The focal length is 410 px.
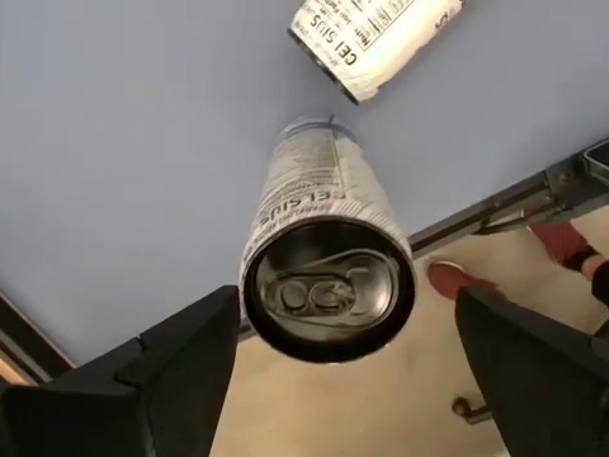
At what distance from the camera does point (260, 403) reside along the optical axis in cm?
143.1

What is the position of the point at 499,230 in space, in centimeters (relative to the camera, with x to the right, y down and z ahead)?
(13.0, 0.1, 27.0)

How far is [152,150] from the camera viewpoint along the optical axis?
0.828ft

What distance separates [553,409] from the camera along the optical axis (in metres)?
0.069

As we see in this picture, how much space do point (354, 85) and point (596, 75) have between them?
6.34 inches

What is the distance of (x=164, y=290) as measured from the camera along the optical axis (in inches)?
11.69

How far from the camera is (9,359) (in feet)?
0.996

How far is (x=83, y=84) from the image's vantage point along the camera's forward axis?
0.234 metres

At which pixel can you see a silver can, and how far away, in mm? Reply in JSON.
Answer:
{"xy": [326, 286], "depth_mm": 122}

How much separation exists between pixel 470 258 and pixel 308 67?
1140 mm

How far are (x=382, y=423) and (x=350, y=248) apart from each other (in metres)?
1.573

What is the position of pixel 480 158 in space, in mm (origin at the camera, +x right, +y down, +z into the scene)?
(113, -45, 262)

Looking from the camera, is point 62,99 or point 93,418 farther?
point 62,99

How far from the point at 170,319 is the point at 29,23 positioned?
0.221 metres

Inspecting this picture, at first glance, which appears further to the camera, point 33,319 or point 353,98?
point 33,319

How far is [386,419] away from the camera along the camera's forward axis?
1.485 metres

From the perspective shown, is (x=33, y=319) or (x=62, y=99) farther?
(x=33, y=319)

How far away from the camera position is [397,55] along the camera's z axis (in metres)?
0.191
